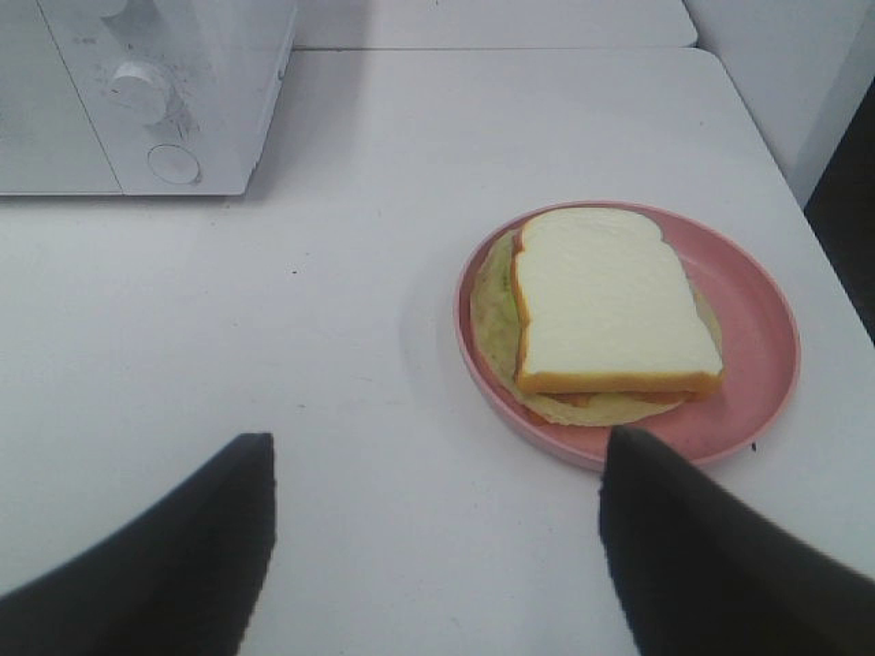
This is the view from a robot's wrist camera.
> Tell me the sideways distance I'd have to cover to line up with the sandwich located at (607, 308). Use m.
Right 0.105m.
> can u tell if the round pink plate located at (760, 336) is left or right of gripper
Right.
> fingertips to the sandwich located at (607, 308), forward component along the approach axis only in m?
0.268m.
